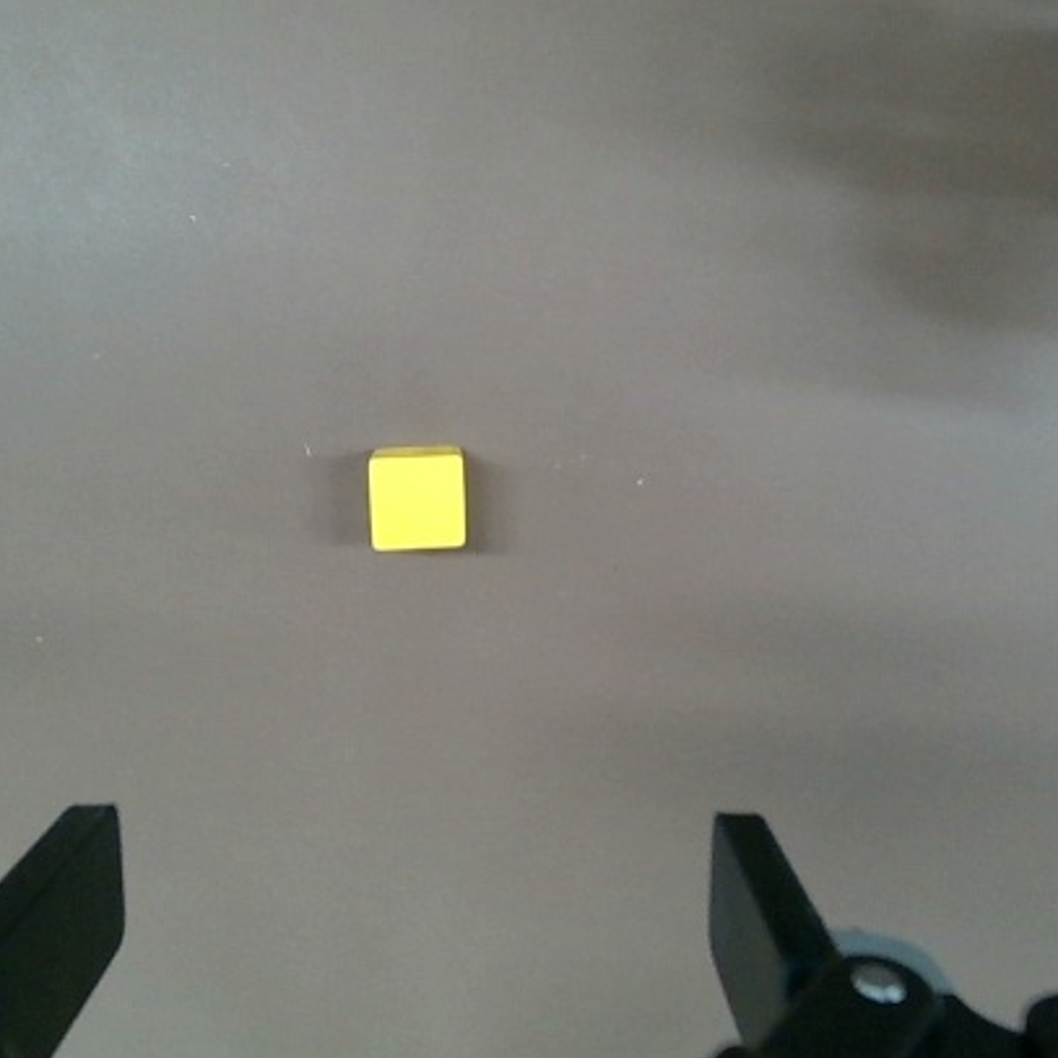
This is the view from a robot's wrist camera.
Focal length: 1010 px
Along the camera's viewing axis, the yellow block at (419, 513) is 53 cm out.
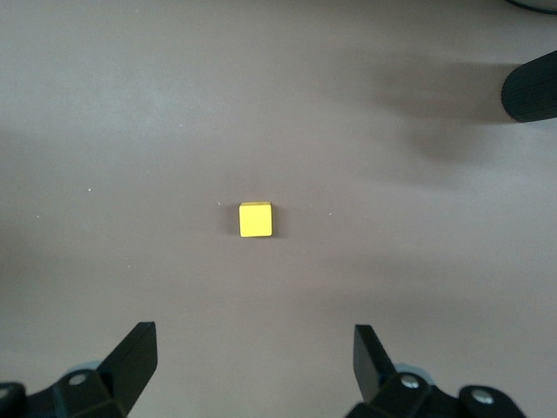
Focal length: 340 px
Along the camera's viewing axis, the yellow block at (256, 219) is 53 cm out.
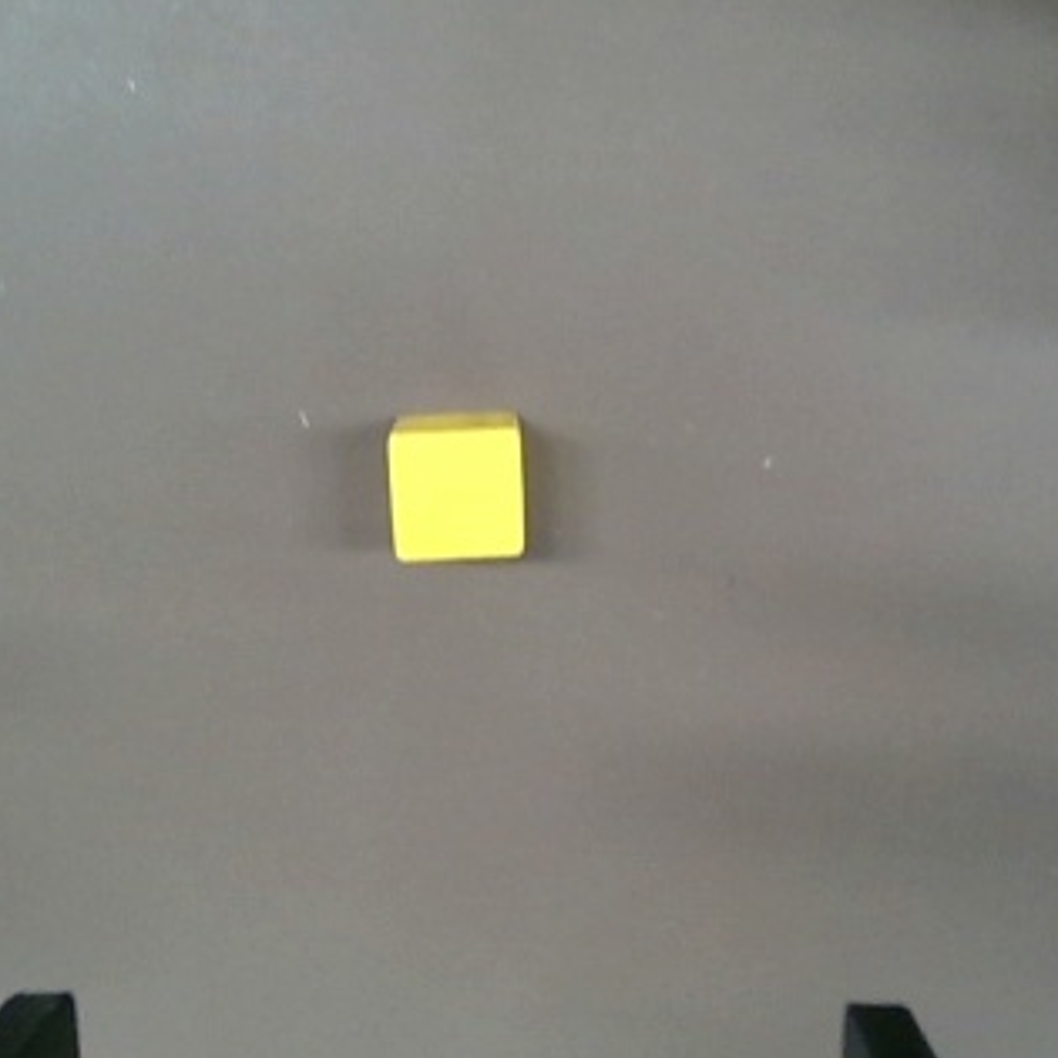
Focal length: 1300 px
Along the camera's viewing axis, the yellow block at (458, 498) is 49 cm out.
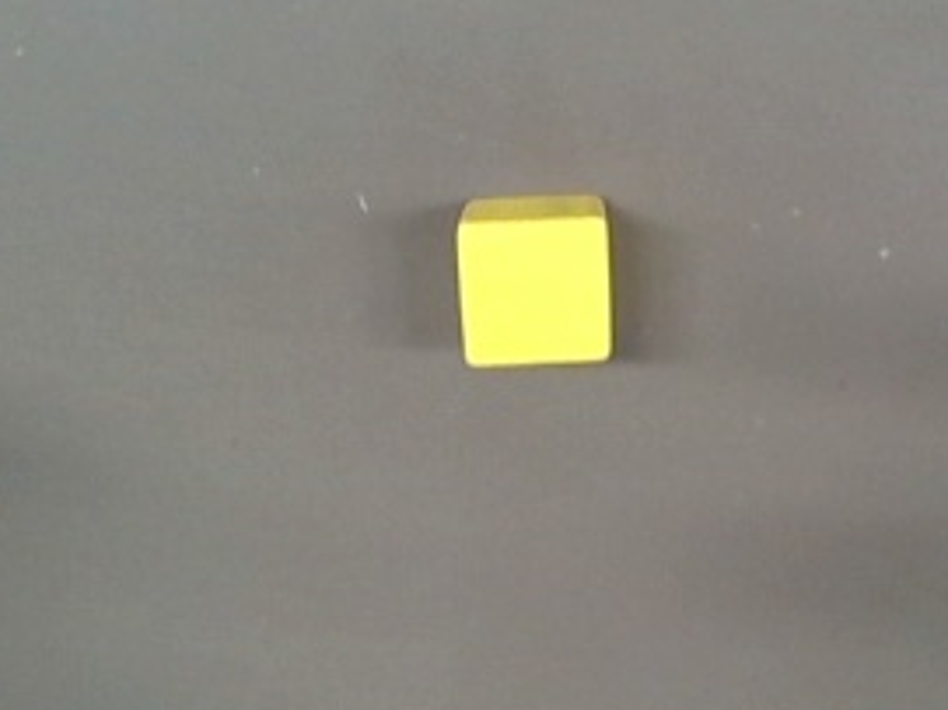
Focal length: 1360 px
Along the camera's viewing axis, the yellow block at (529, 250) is 45 cm out.
